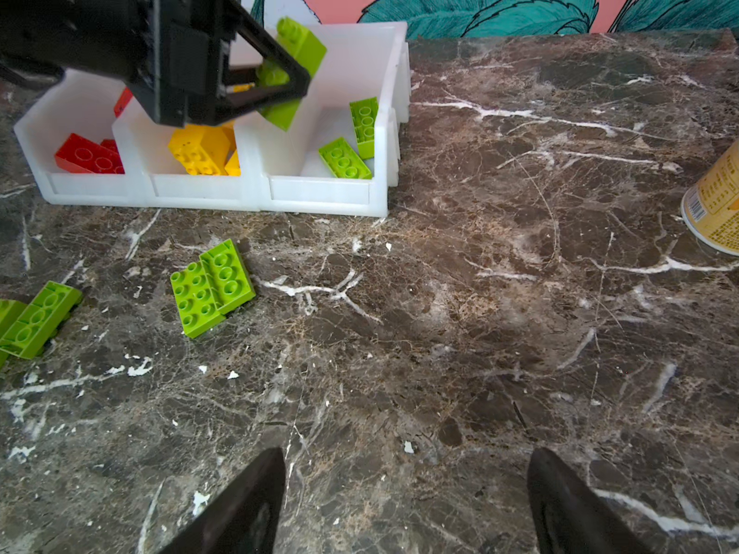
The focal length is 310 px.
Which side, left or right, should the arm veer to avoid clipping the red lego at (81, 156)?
Right.

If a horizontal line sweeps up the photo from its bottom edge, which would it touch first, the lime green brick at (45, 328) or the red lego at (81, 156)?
The lime green brick.

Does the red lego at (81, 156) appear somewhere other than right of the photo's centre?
Yes.

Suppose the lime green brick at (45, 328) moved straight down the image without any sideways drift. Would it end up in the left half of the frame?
Yes.

